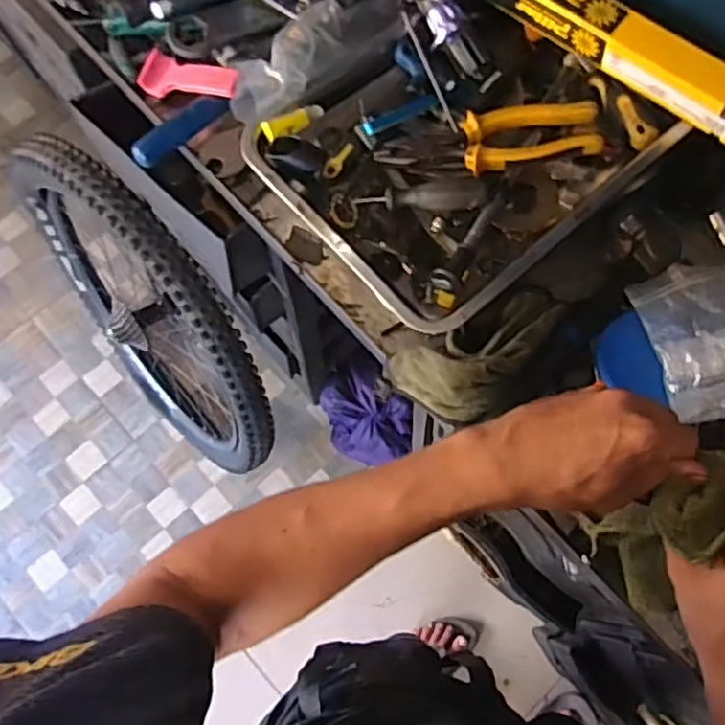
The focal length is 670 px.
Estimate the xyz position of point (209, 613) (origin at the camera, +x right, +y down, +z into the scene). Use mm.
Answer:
(-87, 146, 394)

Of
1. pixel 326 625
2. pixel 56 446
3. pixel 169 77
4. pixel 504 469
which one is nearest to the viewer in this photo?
pixel 504 469

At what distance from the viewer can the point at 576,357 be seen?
2.069ft

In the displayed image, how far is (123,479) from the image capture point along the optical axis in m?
1.519

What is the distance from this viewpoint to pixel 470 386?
0.581 metres

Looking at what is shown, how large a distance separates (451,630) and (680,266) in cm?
96.1

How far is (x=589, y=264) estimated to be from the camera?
2.262 feet

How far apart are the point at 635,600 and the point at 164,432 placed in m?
1.229

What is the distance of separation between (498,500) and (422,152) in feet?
1.250

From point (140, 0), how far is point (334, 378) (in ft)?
2.694

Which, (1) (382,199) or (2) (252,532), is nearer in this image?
(2) (252,532)

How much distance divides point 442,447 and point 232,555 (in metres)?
0.139

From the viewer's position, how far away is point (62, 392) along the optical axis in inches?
62.99

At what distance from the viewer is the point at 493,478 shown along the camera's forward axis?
1.262ft

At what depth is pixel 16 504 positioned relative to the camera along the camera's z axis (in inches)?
59.78

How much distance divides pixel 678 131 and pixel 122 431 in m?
1.312

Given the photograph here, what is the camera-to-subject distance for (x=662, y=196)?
69.4cm

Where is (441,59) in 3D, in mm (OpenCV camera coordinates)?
(83, -305, 688)

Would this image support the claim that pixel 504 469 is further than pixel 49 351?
No

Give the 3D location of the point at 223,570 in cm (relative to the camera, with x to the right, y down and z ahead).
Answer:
(-7.9, 12.1, 39.6)

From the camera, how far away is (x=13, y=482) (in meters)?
1.535

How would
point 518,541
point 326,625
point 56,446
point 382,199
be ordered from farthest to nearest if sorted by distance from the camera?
point 56,446 > point 326,625 > point 518,541 > point 382,199

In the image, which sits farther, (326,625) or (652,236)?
(326,625)
